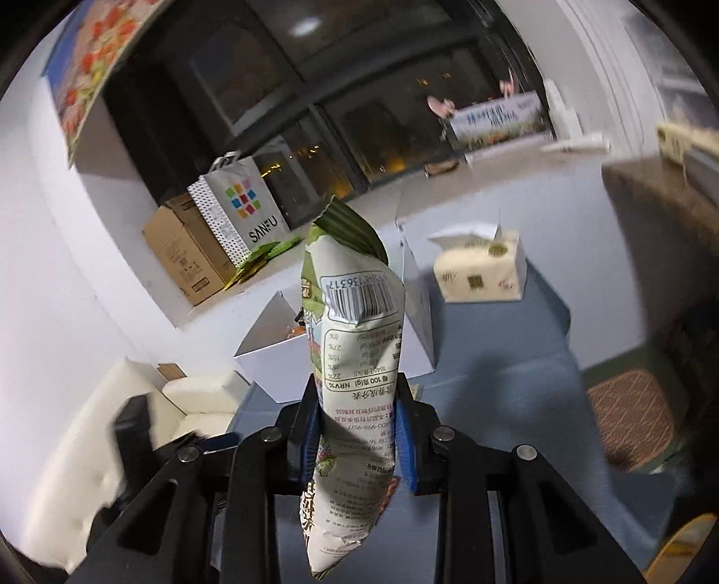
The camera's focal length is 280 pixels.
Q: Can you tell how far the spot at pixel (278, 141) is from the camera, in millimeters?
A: Around 954 millimeters.
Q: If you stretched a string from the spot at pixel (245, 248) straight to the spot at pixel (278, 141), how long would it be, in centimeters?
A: Around 47.6 centimeters.
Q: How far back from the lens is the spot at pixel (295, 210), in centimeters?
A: Around 113.8 centimeters.
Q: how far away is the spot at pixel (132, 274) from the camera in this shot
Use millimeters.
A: Around 786 millimeters.
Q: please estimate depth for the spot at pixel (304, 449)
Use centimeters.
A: Around 7.1 centimeters.
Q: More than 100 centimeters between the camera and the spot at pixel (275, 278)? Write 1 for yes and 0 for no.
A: 0
